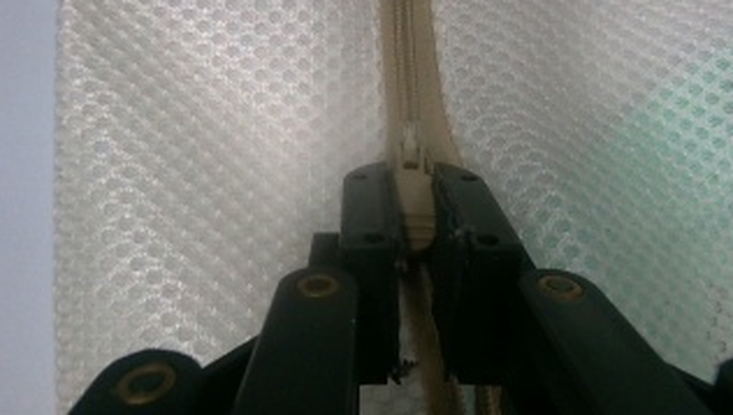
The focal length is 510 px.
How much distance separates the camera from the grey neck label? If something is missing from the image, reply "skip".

skip

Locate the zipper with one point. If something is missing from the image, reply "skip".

column 402, row 47

